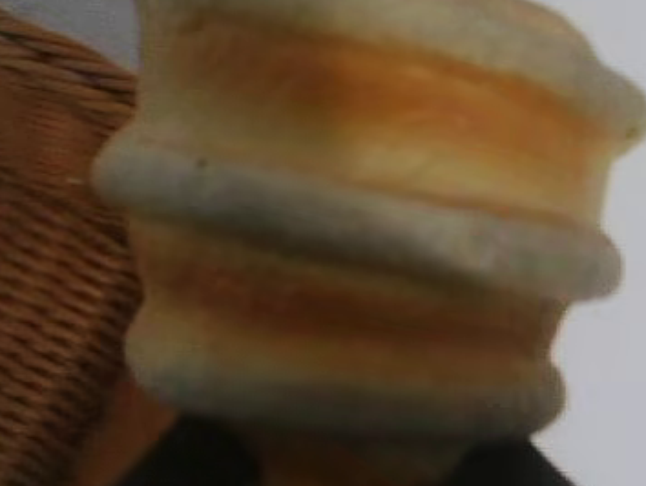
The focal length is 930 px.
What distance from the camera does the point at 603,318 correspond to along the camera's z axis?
31.2 cm

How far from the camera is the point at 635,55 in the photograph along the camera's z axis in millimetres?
324

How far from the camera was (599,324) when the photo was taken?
311 mm

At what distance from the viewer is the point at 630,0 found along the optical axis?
1.073ft

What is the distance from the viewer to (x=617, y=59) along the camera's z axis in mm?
323

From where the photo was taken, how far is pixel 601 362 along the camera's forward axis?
309 millimetres

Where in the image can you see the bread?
[364, 196]

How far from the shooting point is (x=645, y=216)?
317 mm
